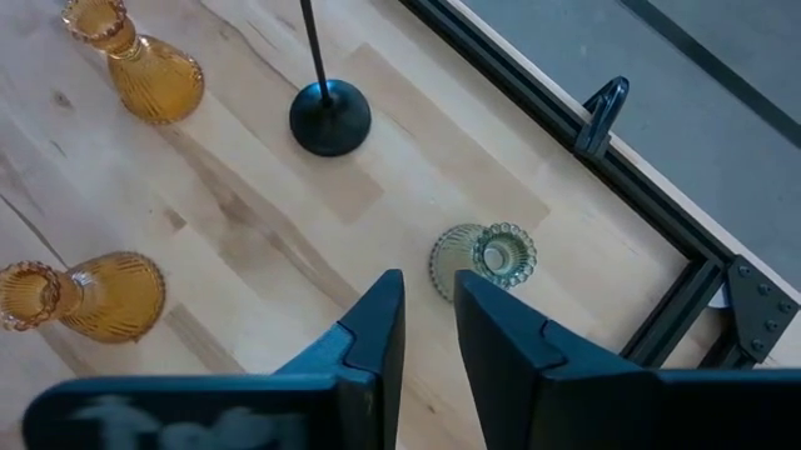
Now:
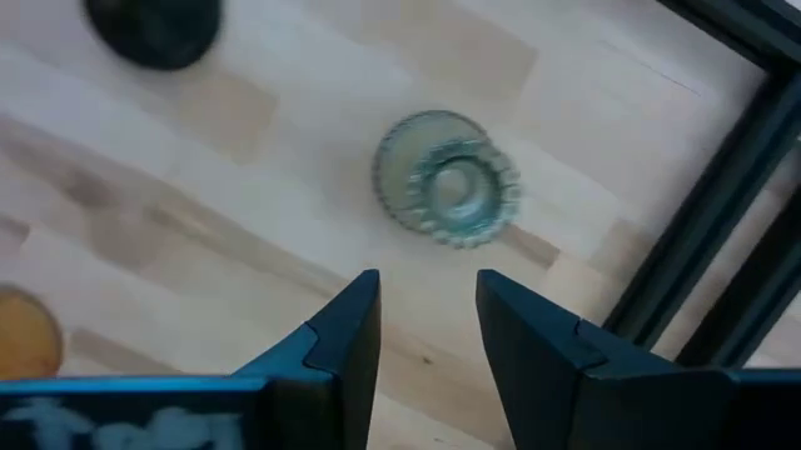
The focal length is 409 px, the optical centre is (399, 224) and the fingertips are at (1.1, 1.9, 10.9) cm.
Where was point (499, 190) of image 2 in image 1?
[525, 257]
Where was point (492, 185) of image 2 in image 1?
[521, 254]
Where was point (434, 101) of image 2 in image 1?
[480, 220]
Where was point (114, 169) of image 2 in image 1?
[260, 203]
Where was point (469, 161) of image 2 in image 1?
[511, 239]
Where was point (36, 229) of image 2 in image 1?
[189, 226]
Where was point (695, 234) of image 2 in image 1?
[642, 352]
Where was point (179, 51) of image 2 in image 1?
[332, 147]
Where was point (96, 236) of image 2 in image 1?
[227, 243]
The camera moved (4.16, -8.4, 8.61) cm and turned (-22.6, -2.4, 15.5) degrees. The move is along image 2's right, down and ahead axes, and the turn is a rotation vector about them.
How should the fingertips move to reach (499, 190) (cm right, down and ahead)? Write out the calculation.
Same point in image 1: (525, 257)
Lens distortion: small
Corrected for the turn = (525, 257) rotated by (22.6, 2.4, -15.5) degrees = (535, 51)
Parallax in y = 51 - 190 = -139 px
Pixels from centre = 51 - 224 = -173 px
Depth = (focal length * move down - pixels from centre * move ahead) / parallax = (409 * (-8.4) - (-173) * 8.61) / (-139) = (-3435.6 - (-1489.53)) / (-139) = -1946.07 / (-139) = 14.0 cm
Right of the camera = (x - centre x) * depth / focal length = (499 - 399) * 14.0 / 409 = 3.4 cm
Down from the camera = (y - centre y) * depth / focal length = (190 - 224) * 14.0 / 409 = -1.2 cm
Offset = (right, down, depth) - fingertips = (3.4, -1.2, 14.0) - (1.1, 1.9, 10.9) = (2.3, -3.1, 3.1) cm
Would closing now pinch that exact spot? no
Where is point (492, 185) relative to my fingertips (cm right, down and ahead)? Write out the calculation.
Same point in image 1: (521, 254)
Lens distortion: small
Corrected for the turn = (521, 254) rotated by (22.6, 2.4, -15.5) degrees = (530, 49)
Parallax in y = 49 - 185 = -136 px
Pixels from centre = 49 - 224 = -175 px
Depth = (focal length * move down - pixels from centre * move ahead) / parallax = (409 * (-8.4) - (-175) * 8.61) / (-136) = (-3435.6 - (-1506.75)) / (-136) = -1928.85 / (-136) = 14.2 cm
Right of the camera = (x - centre x) * depth / focal length = (492 - 399) * 14.2 / 409 = 3.2 cm
Down from the camera = (y - centre y) * depth / focal length = (185 - 224) * 14.2 / 409 = -1.4 cm
Offset = (right, down, depth) - fingertips = (3.2, -1.4, 14.2) - (1.1, 1.9, 10.9) = (2.1, -3.3, 3.3) cm
Would closing now pinch that exact spot? no
